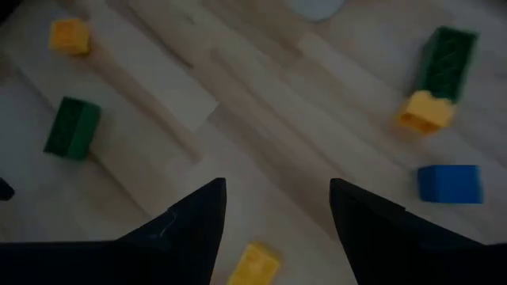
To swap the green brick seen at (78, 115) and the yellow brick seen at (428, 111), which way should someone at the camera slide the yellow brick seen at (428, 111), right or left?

Left

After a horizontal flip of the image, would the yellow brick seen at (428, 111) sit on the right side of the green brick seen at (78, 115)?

No

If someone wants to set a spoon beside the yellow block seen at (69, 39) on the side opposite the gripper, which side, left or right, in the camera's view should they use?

Left

